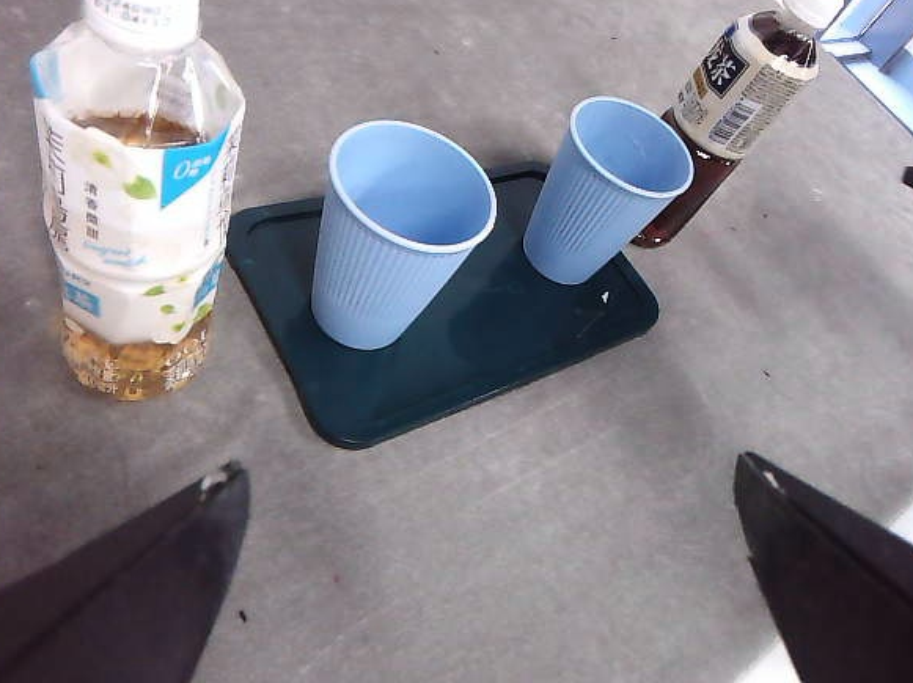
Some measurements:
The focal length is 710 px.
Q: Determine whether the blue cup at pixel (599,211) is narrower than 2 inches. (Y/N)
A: N
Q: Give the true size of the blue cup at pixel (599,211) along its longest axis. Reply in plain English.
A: 4.8 inches.
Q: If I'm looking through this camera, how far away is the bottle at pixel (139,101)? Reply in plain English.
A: Approximately 8.7 inches.
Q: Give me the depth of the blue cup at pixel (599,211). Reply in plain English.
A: 17.0 inches, roughly.
